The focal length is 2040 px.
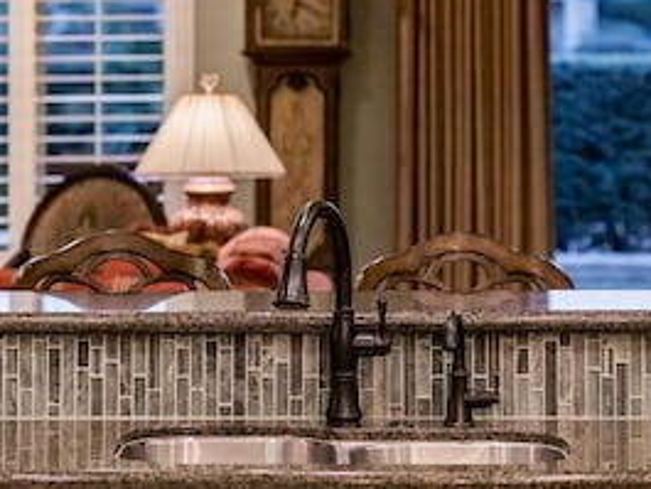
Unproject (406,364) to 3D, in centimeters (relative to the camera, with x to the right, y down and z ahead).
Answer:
(13, 19, 327)

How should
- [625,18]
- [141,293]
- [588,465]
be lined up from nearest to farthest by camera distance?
[588,465]
[141,293]
[625,18]

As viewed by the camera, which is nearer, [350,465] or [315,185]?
[350,465]

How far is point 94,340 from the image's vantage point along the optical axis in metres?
3.27

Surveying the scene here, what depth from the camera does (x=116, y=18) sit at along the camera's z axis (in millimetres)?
8201

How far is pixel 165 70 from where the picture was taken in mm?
8225

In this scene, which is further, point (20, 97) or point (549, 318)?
point (20, 97)

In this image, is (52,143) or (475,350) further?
(52,143)

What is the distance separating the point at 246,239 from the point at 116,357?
2.58 metres

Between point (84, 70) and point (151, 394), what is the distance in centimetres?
510

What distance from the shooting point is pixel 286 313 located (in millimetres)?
3297

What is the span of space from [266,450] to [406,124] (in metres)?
5.07

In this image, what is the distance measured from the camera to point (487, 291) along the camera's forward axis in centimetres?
391

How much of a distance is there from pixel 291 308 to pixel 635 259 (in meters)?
6.55

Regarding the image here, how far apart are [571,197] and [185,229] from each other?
2904mm

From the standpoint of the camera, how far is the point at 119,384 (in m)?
3.27

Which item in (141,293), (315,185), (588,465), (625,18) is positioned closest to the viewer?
(588,465)

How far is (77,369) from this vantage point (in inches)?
129

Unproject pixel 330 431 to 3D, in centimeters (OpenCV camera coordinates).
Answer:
(1, 29, 313)

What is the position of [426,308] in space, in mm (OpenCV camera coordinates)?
(165, 105, 3346)

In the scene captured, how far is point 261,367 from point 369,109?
507 centimetres

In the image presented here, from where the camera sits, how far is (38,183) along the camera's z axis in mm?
8221

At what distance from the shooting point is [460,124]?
26.8ft
